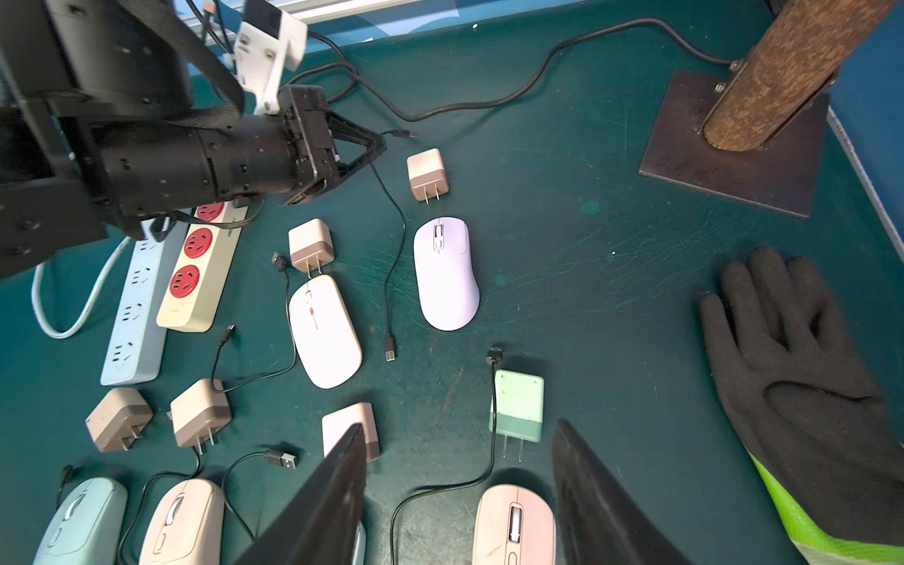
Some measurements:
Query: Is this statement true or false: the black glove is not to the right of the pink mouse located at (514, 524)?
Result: False.
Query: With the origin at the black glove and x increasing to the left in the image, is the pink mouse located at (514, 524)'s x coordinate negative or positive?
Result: Positive.
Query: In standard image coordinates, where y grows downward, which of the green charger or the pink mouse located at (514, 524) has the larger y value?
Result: The pink mouse.
